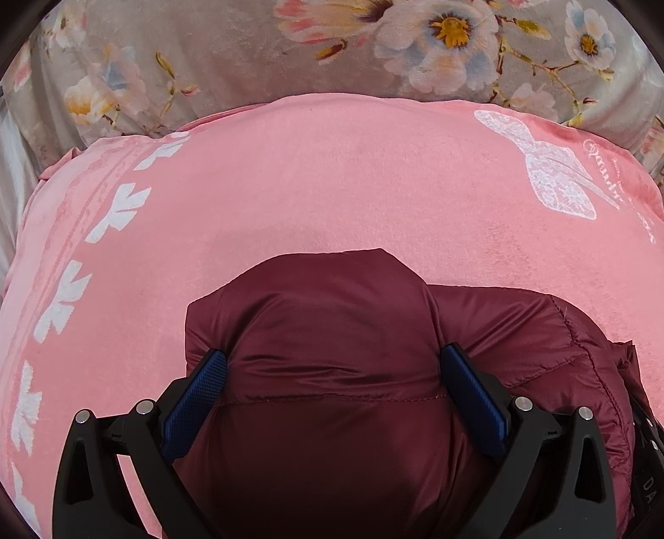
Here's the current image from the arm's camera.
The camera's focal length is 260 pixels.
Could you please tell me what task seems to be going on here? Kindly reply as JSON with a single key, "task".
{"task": "handling or folding a garment with a gripper"}

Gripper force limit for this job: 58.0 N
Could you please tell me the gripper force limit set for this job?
The gripper force limit for this job is 58.0 N.

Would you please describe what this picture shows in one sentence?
Dark gripper fingers with blue pads are at a shiny maroon padded garment lying on a pink cloth with white bow designs, with a floral fabric behind it.

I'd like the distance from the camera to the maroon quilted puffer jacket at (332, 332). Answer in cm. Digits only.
9.8

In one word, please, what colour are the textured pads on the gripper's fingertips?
Blue

